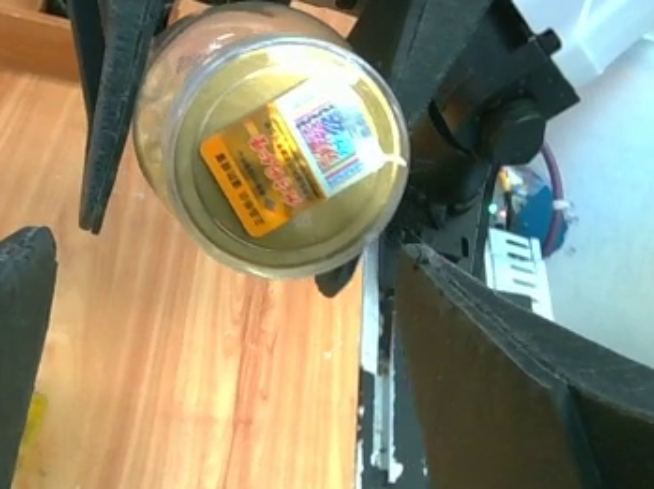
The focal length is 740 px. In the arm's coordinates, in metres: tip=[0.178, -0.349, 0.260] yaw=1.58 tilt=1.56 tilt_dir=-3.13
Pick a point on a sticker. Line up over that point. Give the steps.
Sticker: at (308, 145)
Where the gripper would land: (221, 251)
Error right in the picture ≈ 0.005 m
Error up in the picture ≈ -0.006 m (measured parallel to the ground, though from here the point appears above the landing spot)
Picture right, in the arm's axes = (cos(yaw), sin(yaw)) = (cos(1.58), sin(1.58)) = (-0.009, 1.000)
Picture up, in the arm's axes = (-sin(yaw), cos(yaw)) = (-1.000, -0.009)
Move = error right × picture right + error up × picture up = 0.005 × (-0.009, 1.000) + (-0.006) × (-1.000, -0.009) = (0.006, 0.005) m
New position = tip + move = (0.178, -0.349) + (0.006, 0.005) = (0.184, -0.344) m
Distance to move = √(0.006² + 0.005²) = 0.008 m
Lined up before the move (within 0.02 m)? 0.008 < 0.02, so yes
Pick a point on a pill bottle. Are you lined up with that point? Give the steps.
Pill bottle: at (270, 135)
Where the gripper would land: (221, 251)
Error right in the picture ≈ -0.001 m
Error up in the picture ≈ -0.005 m (measured parallel to the ground, though from here the point appears above the landing spot)
Picture right, in the arm's axes = (cos(yaw), sin(yaw)) = (cos(1.58), sin(1.58)) = (-0.009, 1.000)
Picture up, in the arm's axes = (-sin(yaw), cos(yaw)) = (-1.000, -0.009)
Move = error right × picture right + error up × picture up = -0.001 × (-0.009, 1.000) + (-0.005) × (-1.000, -0.009) = (0.005, -0.001) m
New position = tip + move = (0.178, -0.349) + (0.005, -0.001) = (0.183, -0.350) m
Distance to move = √(0.005² + (-0.001)²) = 0.005 m
Lined up (within 0.02 m)? 0.005 < 0.02, so yes
